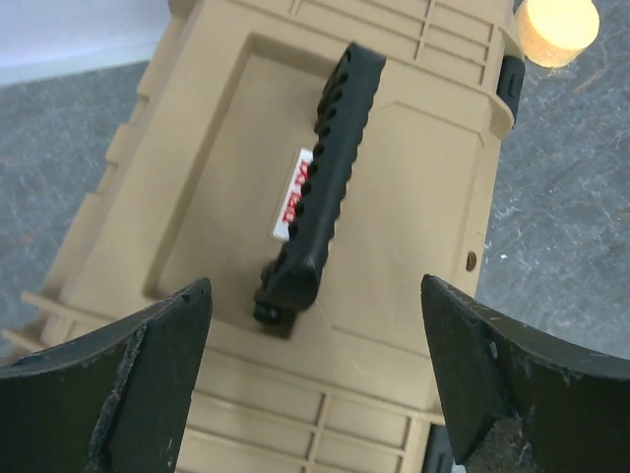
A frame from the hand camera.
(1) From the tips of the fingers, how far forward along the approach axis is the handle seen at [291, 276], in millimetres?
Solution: 12 millimetres
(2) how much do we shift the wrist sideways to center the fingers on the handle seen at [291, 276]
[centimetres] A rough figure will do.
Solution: left by 1 centimetre
